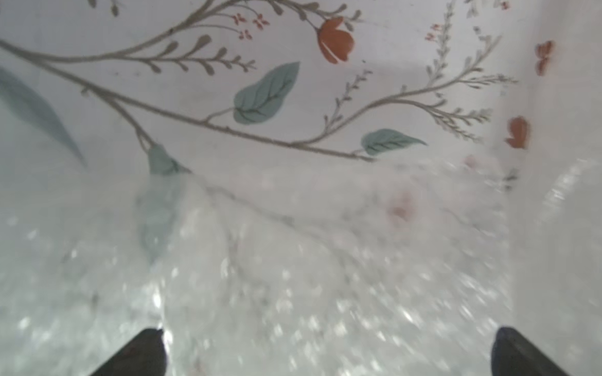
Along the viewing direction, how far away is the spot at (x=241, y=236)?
5.4 inches

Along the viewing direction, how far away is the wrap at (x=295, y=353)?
5.8 inches

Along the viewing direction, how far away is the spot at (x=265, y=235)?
5.5 inches

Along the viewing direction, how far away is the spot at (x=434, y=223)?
6.1 inches

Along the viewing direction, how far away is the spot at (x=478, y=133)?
6.0 inches

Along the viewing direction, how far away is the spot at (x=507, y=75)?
6.0 inches

